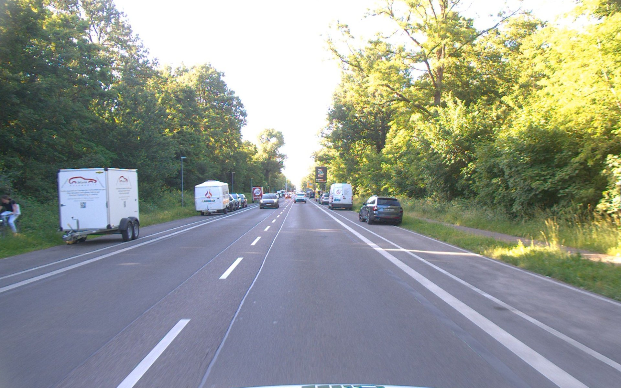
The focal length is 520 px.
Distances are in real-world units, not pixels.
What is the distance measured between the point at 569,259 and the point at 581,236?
6.37m

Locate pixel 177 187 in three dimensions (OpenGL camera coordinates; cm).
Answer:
(-1820, 38, -6889)

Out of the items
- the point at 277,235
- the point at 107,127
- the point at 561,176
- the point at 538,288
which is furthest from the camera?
the point at 107,127

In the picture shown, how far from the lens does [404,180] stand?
49526mm

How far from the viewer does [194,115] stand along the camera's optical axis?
245ft

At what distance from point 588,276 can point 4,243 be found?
1469cm

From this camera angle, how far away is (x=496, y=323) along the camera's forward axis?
6.34 meters

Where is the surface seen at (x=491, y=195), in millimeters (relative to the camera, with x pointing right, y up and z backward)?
(9143, -204, -27092)

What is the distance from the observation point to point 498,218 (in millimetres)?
23440

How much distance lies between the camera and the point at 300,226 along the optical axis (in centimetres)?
2338

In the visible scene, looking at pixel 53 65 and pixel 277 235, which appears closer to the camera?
pixel 277 235

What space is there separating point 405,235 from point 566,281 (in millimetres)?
10155

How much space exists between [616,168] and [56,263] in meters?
16.4

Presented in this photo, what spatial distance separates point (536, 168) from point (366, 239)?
8764 millimetres

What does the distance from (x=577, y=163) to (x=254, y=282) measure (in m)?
19.8

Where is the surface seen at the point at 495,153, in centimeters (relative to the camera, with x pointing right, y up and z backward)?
(931, 183, -2702)

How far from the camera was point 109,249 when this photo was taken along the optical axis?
15202 mm

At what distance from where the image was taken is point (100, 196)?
16530 mm

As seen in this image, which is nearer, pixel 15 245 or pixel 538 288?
pixel 538 288

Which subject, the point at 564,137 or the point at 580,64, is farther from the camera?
the point at 564,137

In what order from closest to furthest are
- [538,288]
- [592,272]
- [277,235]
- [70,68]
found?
1. [538,288]
2. [592,272]
3. [277,235]
4. [70,68]

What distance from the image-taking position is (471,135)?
32.9m

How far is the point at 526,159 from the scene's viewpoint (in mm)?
22838
